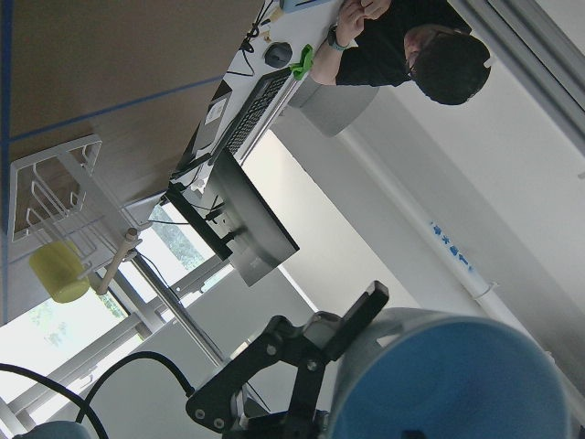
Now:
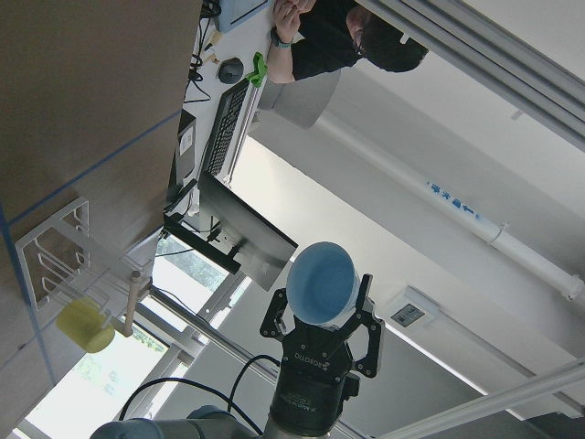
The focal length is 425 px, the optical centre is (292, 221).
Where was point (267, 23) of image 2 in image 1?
[328, 18]
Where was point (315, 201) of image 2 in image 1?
[316, 211]
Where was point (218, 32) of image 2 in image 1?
[281, 10]
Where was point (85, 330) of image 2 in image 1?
[58, 276]
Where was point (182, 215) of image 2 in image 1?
[184, 186]
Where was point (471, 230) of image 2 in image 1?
[460, 282]
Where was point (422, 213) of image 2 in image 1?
[417, 251]
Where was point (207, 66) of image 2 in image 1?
[258, 41]
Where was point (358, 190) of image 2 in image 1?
[362, 212]
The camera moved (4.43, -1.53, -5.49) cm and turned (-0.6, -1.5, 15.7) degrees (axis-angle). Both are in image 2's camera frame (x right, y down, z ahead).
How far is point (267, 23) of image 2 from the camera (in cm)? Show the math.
In image 1: (328, 18)
Lens distortion: small
Without the rotation = (328, 18) rotated by (0.6, 1.5, -15.7) degrees = (282, 9)
Shift in x = 282 - 267 = 15 px
Pixels from centre = 282 - 292 = -10 px
Depth = (focal length · move right - pixels from centre · move ahead) / shift = (425 · 4.43 - (-10) · (-5.49)) / 15 = (1882.75 - 54.9) / 15 = 1827.85 / 15 = 121.9 cm
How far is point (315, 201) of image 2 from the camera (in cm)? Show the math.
In image 1: (316, 211)
Lens distortion: small
Without the rotation = (316, 211) rotated by (0.6, 1.5, -15.7) degrees = (323, 199)
Shift in x = 323 - 315 = 8 px, too small to triangulate
Depth ≈ 262.0 cm
